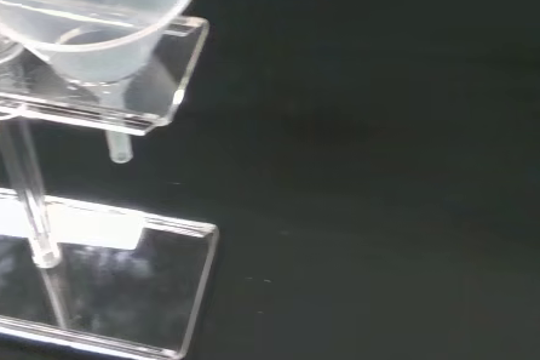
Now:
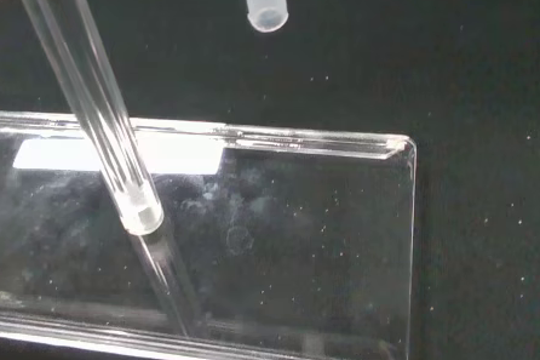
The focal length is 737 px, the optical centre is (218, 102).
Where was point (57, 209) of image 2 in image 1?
out of view
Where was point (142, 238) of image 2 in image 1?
[45, 269]
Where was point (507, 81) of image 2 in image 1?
[282, 195]
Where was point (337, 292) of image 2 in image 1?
[155, 310]
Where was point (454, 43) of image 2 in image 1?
[257, 167]
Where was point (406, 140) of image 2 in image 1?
[214, 227]
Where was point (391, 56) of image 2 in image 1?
[218, 172]
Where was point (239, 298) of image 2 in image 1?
[98, 309]
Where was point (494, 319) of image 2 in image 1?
[238, 331]
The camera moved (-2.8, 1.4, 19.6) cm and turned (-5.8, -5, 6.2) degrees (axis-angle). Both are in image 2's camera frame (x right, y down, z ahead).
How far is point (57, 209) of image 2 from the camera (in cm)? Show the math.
Same point in image 1: out of view, so can't triangulate
Depth by eye ≈ 29.3 cm
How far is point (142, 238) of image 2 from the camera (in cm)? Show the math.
Same point in image 1: (45, 269)
Lens distortion: small
With the camera's turn undone = (45, 269) rotated by (5.8, 5, -6.2) degrees = (128, 204)
Parallax in y = 204 - 238 = -34 px
Pixels from centre = 204 - 102 = 102 px
Depth = (focal length × move down - pixels from centre × move ahead) / parallax = (737 × 1.4 - 102 × 19.6) / (-34) = (1031.8 - 1999.2) / (-34) = -967.4 / (-34) = 28.5 cm
